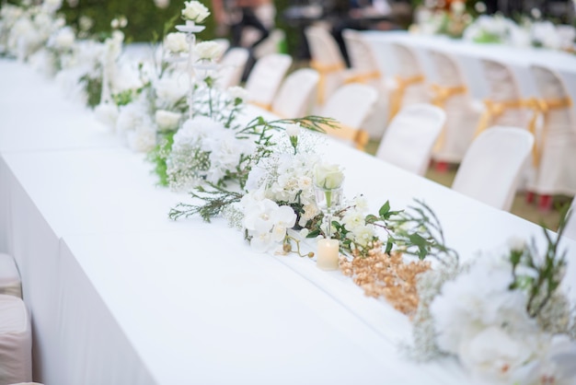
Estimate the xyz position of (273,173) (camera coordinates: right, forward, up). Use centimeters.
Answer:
(-4, 213, 5)

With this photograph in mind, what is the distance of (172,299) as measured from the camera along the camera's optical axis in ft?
5.82

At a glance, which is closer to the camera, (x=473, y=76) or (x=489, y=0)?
(x=473, y=76)

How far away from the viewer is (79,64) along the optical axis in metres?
4.58

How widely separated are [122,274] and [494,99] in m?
3.96

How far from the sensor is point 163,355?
153 cm

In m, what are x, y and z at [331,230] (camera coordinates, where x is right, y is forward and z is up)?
(0.11, 2.07, -0.10)

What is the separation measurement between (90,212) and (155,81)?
98 cm

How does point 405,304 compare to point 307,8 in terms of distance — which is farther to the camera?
point 307,8

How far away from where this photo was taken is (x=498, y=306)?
4.50ft

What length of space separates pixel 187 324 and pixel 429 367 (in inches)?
19.7

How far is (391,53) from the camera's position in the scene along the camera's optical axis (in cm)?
728

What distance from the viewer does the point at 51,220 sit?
2.31 meters

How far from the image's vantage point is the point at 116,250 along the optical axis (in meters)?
2.08

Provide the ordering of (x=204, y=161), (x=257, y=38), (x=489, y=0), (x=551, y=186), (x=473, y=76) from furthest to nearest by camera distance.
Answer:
(x=489, y=0) → (x=257, y=38) → (x=473, y=76) → (x=551, y=186) → (x=204, y=161)

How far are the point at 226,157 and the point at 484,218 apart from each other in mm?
804

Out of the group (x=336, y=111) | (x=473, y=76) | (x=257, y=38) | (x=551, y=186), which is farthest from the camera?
(x=257, y=38)

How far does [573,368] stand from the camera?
1.41 m

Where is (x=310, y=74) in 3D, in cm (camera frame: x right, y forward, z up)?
(14, 488, 72)

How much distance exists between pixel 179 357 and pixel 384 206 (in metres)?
0.79

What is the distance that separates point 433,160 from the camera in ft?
20.3

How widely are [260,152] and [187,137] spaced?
32cm
